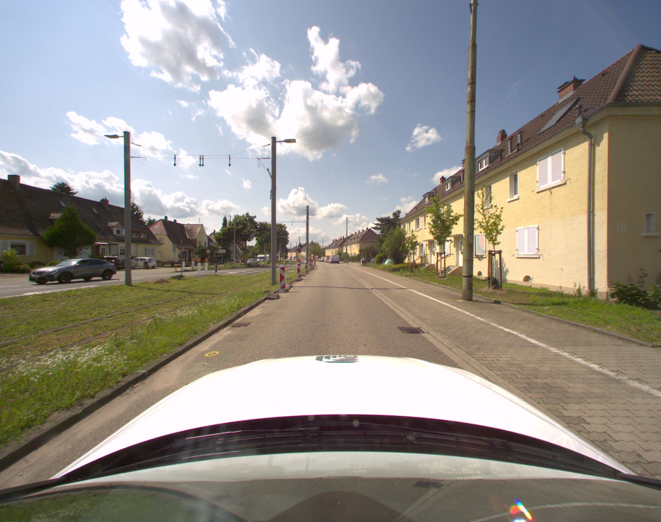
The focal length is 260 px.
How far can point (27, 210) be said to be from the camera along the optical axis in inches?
1106

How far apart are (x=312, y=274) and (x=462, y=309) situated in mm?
17157

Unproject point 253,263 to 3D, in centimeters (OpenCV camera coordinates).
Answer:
(-1567, 41, 5341)

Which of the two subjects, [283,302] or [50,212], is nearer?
[283,302]

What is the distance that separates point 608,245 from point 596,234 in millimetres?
504

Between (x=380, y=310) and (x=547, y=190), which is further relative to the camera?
(x=547, y=190)

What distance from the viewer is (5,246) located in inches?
965

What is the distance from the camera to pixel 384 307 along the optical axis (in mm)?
7885

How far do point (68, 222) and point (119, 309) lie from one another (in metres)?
28.7

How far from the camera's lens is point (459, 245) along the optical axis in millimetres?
19603

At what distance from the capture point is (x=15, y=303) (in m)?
9.28

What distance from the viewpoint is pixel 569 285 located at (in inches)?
397

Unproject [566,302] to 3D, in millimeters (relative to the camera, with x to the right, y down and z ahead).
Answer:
(7045, 1230, 7679)

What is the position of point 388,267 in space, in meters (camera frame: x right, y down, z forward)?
(5.93, 0.65, 26.29)

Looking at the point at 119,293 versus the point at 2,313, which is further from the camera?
the point at 119,293

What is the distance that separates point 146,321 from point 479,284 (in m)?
13.4

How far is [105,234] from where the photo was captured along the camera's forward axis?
35874 mm

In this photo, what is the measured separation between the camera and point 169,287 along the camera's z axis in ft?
48.2

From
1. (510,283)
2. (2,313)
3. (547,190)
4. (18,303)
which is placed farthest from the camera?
(510,283)

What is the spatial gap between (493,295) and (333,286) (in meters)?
7.20

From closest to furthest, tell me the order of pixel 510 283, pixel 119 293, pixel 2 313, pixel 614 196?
pixel 2 313 → pixel 614 196 → pixel 119 293 → pixel 510 283

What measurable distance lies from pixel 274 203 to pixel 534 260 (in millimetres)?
13358

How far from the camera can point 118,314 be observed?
7.86 m
